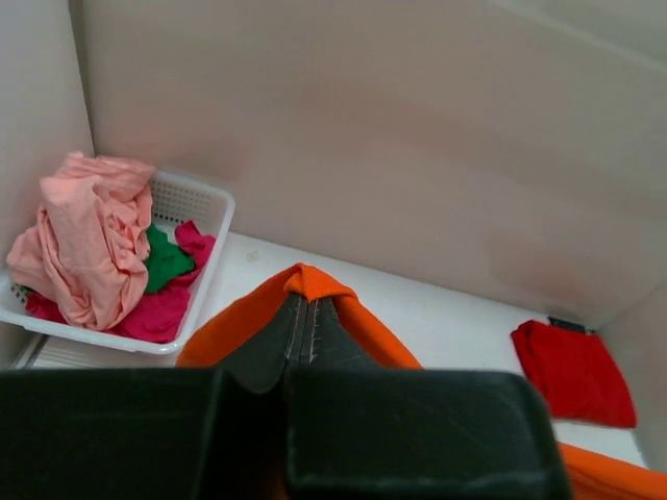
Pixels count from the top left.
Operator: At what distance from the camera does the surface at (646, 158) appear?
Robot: Approx. 673 mm.
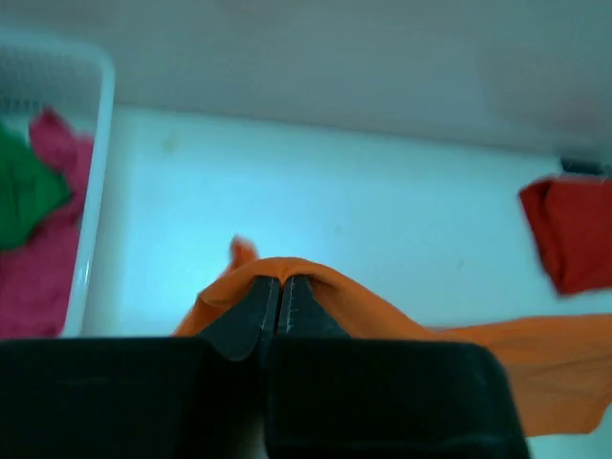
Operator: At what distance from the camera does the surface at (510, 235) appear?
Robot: Approx. 625 mm.
